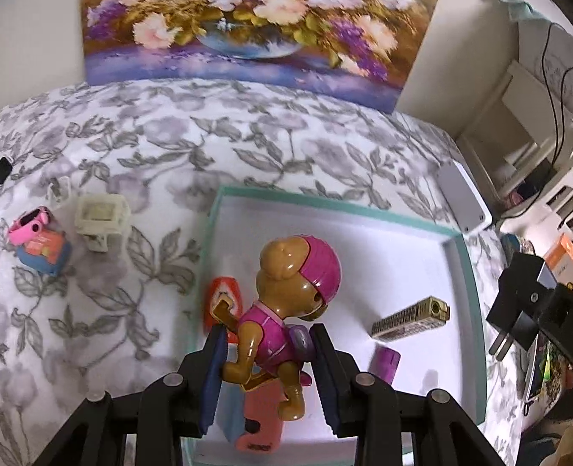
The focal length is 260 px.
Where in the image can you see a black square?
[2, 170]

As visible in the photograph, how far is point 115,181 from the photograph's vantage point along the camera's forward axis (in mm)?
238

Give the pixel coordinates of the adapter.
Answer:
(521,299)

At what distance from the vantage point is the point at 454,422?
4.8 centimetres

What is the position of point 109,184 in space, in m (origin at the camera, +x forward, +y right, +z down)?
(0.235, -0.192, -0.060)

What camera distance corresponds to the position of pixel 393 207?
0.307 meters

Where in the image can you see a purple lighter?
[385, 363]

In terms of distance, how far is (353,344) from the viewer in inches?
8.13

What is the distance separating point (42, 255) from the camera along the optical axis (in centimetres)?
16.2

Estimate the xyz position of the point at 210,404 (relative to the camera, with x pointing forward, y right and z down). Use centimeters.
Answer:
(6.8, -2.4, 5.5)

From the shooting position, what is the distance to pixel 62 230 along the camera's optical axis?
0.196 metres

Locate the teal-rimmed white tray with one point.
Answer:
[422, 266]

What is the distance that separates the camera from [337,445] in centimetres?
15.8

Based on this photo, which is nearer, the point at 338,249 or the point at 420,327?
the point at 420,327

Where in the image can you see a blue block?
[40, 240]

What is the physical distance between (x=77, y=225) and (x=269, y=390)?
0.216 metres

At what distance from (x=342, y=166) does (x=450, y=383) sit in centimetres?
28.6

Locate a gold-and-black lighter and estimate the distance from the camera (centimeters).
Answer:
(411, 319), 16.5 centimeters

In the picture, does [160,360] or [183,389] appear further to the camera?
[160,360]

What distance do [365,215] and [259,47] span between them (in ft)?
1.051

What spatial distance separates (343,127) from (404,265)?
0.723ft

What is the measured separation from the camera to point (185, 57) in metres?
0.343

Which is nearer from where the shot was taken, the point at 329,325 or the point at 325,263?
the point at 325,263
